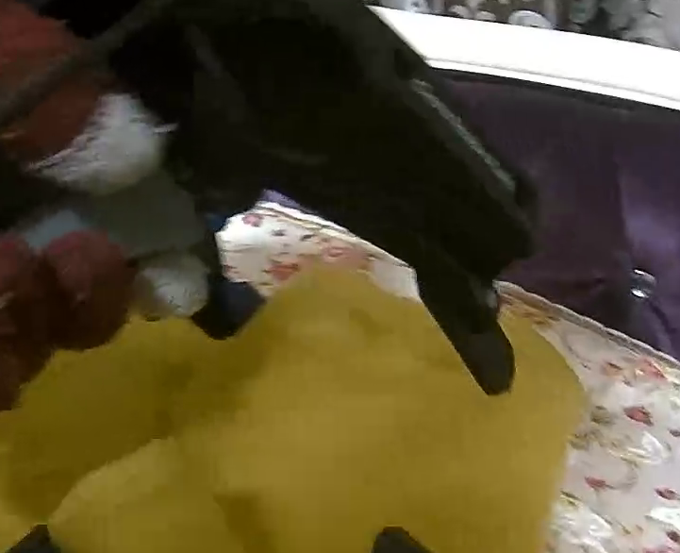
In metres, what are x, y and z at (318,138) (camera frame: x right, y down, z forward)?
(-0.004, -0.030, 0.151)

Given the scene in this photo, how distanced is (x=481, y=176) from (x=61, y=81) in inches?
3.51

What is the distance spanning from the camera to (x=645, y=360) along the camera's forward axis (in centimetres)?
34.7

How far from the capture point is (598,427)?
0.978 ft

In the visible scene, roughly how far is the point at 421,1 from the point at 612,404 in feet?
1.09

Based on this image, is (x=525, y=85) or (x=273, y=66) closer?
(x=273, y=66)

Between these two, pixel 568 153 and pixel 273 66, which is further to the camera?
pixel 568 153

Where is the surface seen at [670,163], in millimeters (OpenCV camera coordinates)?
(190, -69, 368)

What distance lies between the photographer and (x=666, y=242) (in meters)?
0.37

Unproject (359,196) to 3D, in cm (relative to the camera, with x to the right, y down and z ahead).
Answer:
(0.5, -1.8, 16.0)

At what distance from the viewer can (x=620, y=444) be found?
0.950 feet

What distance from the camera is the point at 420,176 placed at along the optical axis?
15.5cm

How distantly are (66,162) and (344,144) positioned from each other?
61 mm

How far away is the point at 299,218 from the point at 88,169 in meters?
0.33

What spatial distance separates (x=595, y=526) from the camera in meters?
0.23

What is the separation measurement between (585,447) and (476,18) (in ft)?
1.03

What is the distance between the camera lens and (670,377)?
334 mm

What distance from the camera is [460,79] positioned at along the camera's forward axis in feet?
1.46

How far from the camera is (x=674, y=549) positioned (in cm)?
22.7
